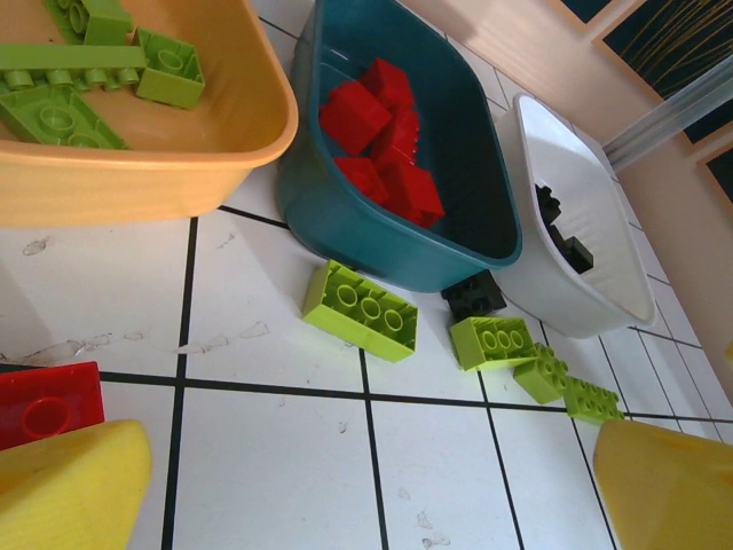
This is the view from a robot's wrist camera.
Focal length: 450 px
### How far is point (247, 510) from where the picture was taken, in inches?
Around 7.3 inches

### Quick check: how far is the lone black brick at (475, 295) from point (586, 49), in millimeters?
Around 551 millimeters

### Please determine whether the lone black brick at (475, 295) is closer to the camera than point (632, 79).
Yep

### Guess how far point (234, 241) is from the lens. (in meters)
Around 0.244 meters

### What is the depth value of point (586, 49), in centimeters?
Around 65.9 centimeters

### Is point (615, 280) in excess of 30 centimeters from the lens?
Yep

